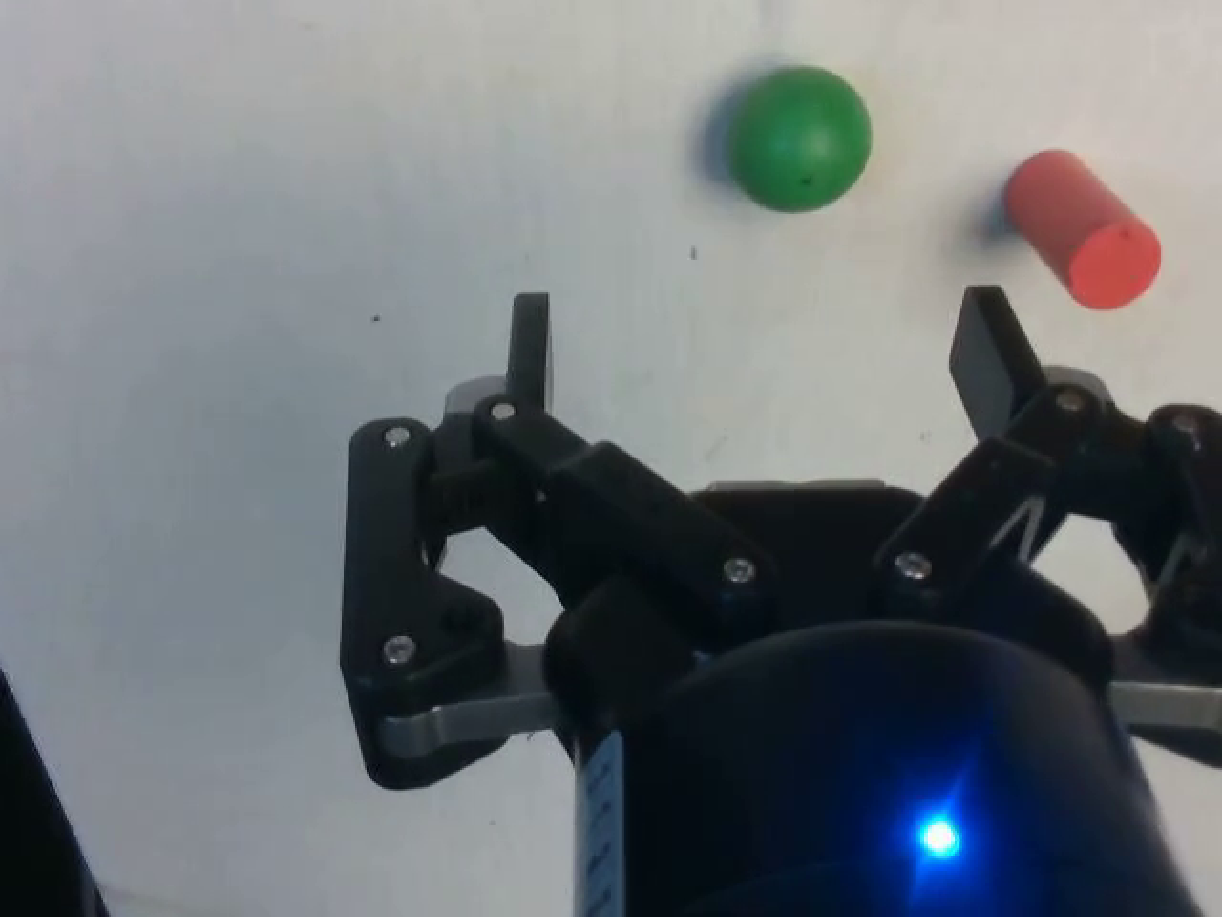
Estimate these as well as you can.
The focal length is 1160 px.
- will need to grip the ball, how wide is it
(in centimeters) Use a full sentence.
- For the ball, the width is 4.3 centimeters.
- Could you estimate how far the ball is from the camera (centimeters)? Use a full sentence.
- Looking through the camera, the ball is about 34.4 centimeters away.
